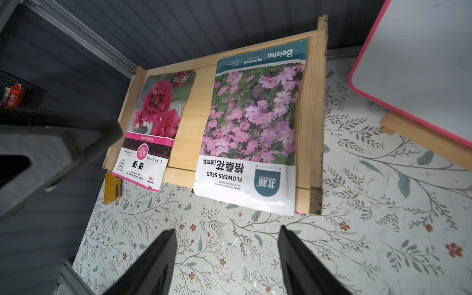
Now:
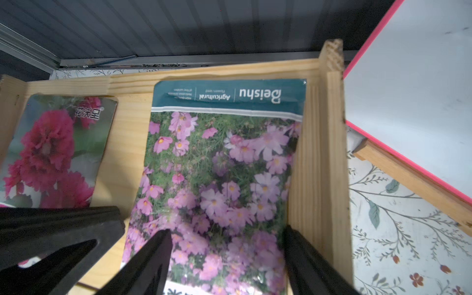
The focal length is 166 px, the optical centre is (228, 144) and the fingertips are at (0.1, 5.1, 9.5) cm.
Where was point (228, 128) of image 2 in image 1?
[261, 73]
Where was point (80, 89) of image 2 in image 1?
[175, 69]
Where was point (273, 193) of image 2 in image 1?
[287, 100]
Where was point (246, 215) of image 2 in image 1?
[271, 116]
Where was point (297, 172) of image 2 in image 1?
[302, 91]
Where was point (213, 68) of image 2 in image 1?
[251, 46]
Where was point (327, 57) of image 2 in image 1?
[318, 25]
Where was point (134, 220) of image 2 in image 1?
[206, 132]
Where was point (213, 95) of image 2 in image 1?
[252, 60]
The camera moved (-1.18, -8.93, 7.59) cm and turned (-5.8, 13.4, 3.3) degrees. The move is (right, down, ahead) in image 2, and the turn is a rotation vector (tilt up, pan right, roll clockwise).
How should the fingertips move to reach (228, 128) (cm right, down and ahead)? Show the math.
In image 1: (261, 73)
Lens distortion: small, but non-square pixels can throw off triangulation
Depth ≈ 11.1 cm
Right of the camera = (x − centre x) × depth ÷ focal length = (228 − 228) × 11.1 ÷ 166 = 0.0 cm
Down from the camera = (y − centre y) × depth ÷ focal length = (128 − 144) × 11.1 ÷ 166 = -1.1 cm
Offset = (right, down, depth) − fingertips = (0.0, -1.1, 11.1) − (0.1, 5.1, 9.5) = (-0.1, -6.2, 1.6) cm
Is that point where the fingertips would close? no
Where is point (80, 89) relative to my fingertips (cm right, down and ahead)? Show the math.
In image 1: (175, 69)
Lens distortion: small, but non-square pixels can throw off triangulation
Depth ≈ 16.7 cm
Right of the camera ≈ -15.0 cm
Down from the camera ≈ -5.2 cm
Offset = (right, down, depth) − fingertips = (-15.0, -5.2, 16.7) − (0.1, 5.1, 9.5) = (-15.1, -10.3, 7.2) cm
Is that point where the fingertips would close? no
